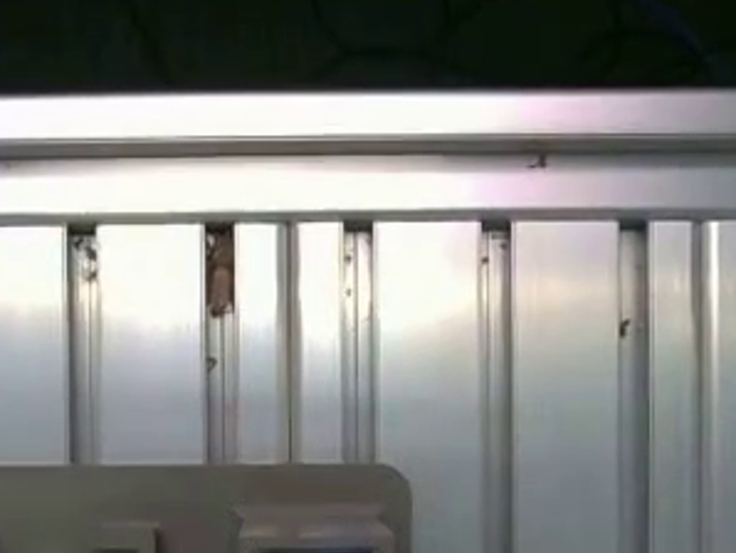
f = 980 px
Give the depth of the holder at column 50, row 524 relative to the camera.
Around 0.262 m.
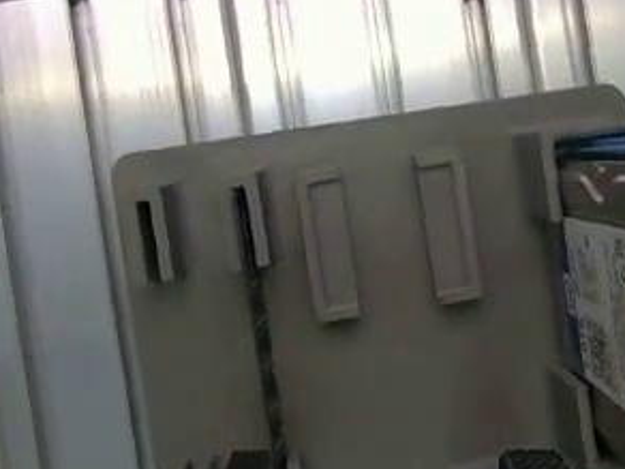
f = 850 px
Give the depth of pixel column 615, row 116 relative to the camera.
Around 0.334 m.
